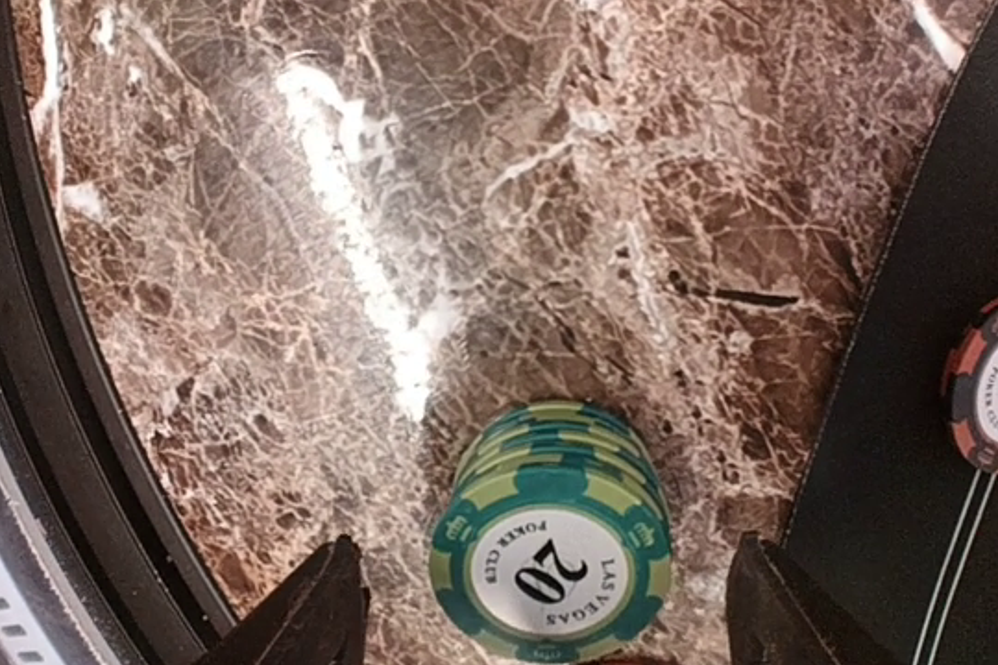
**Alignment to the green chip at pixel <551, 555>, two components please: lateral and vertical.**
0.1 cm to the right and 0.5 cm up

